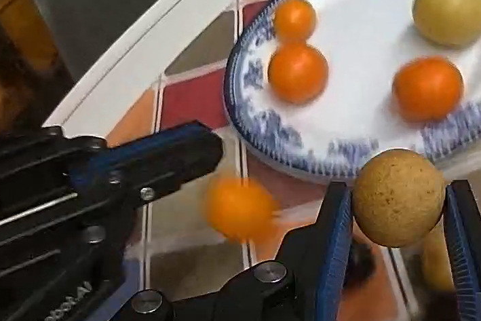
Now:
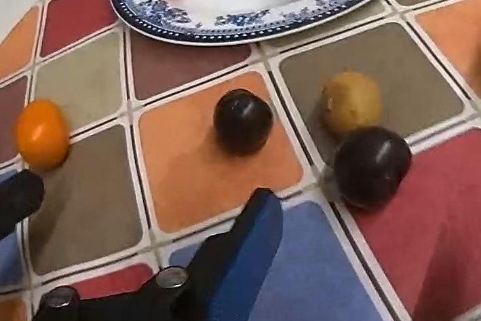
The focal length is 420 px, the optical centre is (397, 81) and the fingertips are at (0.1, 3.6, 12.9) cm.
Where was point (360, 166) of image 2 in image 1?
[450, 318]
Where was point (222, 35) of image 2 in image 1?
[334, 170]
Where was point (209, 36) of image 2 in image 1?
[321, 170]
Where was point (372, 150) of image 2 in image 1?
[462, 308]
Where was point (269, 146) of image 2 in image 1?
[371, 282]
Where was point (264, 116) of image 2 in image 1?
[369, 261]
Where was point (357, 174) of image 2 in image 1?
out of view
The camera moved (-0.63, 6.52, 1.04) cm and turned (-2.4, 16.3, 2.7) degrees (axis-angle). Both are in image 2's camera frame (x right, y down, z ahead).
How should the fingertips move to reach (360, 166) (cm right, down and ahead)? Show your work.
Match in image 1: (450, 318)
Lens distortion: too large to triangulate
Depth ~ 14.4 cm
Right of the camera = (x - centre x) * depth / focal length = (360 - 397) * 14.4 / 420 = -1.3 cm
Down from the camera = (y - centre y) * depth / focal length = (166 - 81) * 14.4 / 420 = 2.9 cm
From the fingertips = (right, down, depth) - fingertips = (-1.3, 2.9, 14.4) - (0.1, 3.6, 12.9) = (-1.4, -0.7, 1.5) cm
Would the fingertips close on that exact spot? no
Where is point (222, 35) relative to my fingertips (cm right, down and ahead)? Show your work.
Match in image 1: (334, 170)
Lens distortion: large, but it has little effect on this depth
Corrected for the turn = (334, 170) rotated by (2.4, -16.3, -2.7) degrees = (208, 165)
Parallax in y = 165 - 35 = 130 px
Pixels from centre = 165 - 81 = 84 px
Depth = (focal length * move down - pixels from centre * move ahead) / parallax = (420 * 6.52 - 84 * 1.04) / 130 = (2738.4 - 87.36) / 130 = 2651.04 / 130 = 20.4 cm
Right of the camera ~ -9.1 cm
Down from the camera ~ -2.4 cm
From the fingertips = (right, down, depth) - fingertips = (-9.1, -2.4, 20.4) - (0.1, 3.6, 12.9) = (-9.2, -6.0, 7.5) cm
Would the fingertips close on that exact spot? no
